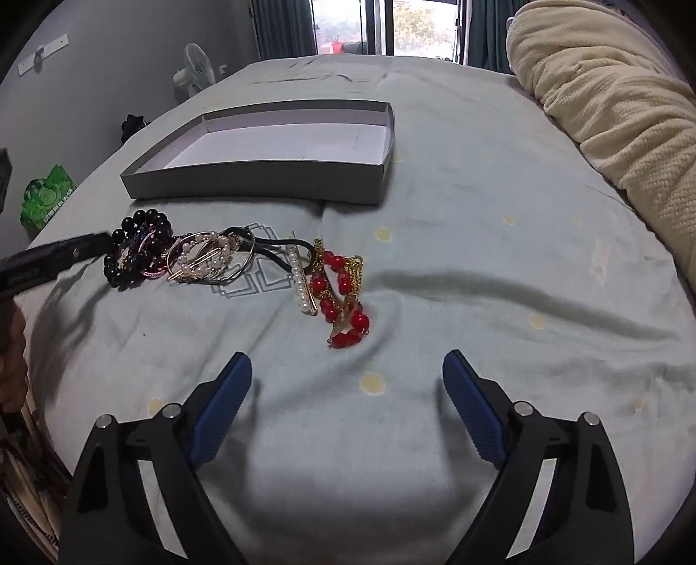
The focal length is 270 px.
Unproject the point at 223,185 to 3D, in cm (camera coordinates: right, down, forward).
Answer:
(-10.6, -8.8, 20.5)

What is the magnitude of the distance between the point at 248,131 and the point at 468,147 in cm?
29.6

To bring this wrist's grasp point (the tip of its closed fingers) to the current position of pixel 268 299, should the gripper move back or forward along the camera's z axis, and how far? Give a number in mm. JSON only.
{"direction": "forward", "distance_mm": 20}

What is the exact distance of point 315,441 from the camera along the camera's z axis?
0.333 feet

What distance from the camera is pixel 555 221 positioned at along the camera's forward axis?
0.19 metres

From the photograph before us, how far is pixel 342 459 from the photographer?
0.316ft

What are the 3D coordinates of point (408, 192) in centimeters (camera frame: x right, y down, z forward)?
(5.3, -7.8, 20.8)

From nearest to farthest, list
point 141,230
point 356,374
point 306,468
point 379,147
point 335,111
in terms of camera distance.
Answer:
point 306,468, point 356,374, point 141,230, point 379,147, point 335,111

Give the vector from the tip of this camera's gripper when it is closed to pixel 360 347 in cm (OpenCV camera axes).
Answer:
(0.7, -0.6, 0.0)

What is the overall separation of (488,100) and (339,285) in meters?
0.60

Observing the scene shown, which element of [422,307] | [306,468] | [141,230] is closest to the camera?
[306,468]

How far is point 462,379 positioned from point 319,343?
0.07 m

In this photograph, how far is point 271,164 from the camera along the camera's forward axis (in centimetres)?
18.4

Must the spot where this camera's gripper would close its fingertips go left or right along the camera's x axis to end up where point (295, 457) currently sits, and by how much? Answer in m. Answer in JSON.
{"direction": "left", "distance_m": 0.022}

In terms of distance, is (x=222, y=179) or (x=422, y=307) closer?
(x=422, y=307)

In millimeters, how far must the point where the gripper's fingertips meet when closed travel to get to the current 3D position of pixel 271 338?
41

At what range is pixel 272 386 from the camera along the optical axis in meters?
0.12

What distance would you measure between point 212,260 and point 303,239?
0.07m

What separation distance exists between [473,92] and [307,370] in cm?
68.6

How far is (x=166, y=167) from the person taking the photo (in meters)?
0.27

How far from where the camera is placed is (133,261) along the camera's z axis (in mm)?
156

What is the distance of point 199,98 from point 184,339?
0.81 metres

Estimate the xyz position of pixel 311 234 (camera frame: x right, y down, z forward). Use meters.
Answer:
(-0.024, -0.036, 0.184)

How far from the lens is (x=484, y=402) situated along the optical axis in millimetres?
73

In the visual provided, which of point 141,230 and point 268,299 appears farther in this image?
point 141,230

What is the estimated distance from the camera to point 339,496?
0.09 m

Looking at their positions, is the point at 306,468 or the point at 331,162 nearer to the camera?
the point at 306,468
